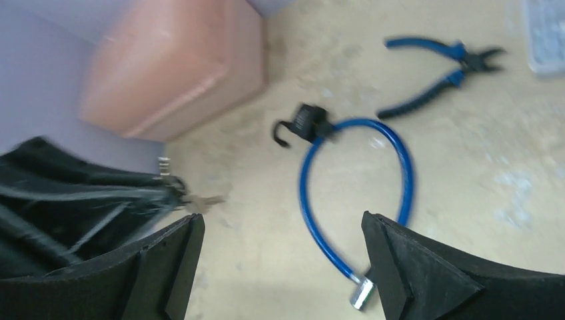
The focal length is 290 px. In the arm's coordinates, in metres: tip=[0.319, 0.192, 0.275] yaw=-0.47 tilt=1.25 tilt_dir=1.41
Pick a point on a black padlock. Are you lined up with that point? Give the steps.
Black padlock: at (309, 123)
Going straight down, the gripper lands at: (435, 259)
Gap right in the picture ~ -0.133 m
Gap up in the picture ~ 0.208 m
Picture right, in the arm's axes = (cos(yaw), sin(yaw)) = (cos(-0.47), sin(-0.47)) = (0.892, -0.453)
Picture up, in the arm's axes = (-sin(yaw), cos(yaw)) = (0.453, 0.892)
Move = gap right * picture right + gap up * picture up = -0.133 * (0.892, -0.453) + 0.208 * (0.453, 0.892) = (-0.024, 0.246) m
Target = tip + move = (0.319, 0.192) + (-0.024, 0.246) = (0.295, 0.438) m
Distance to move = sqrt((-0.024)**2 + 0.246**2) = 0.247 m
Lined up (within 0.02 m)? 0.247 >= 0.02, so no
